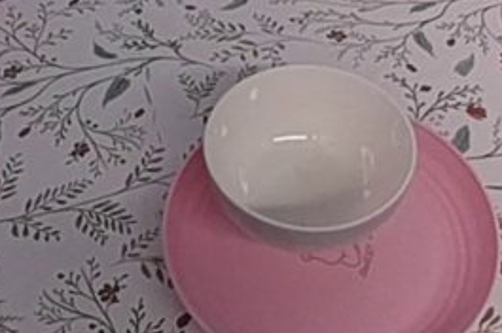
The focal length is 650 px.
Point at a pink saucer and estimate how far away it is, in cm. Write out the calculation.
Position in the image: (370, 309)
Edges: (173, 276), (499, 242)
Apparent size = √((499 − 173)² + (276 − 242)²) = 328 px
Physical size ≈ 19.1 cm
Distance = focal length × physical size ÷ apparent size = 650 × 19.1 ÷ 328 = 37.9 cm
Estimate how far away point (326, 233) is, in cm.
31.7
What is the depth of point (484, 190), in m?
0.377
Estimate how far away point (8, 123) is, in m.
0.451
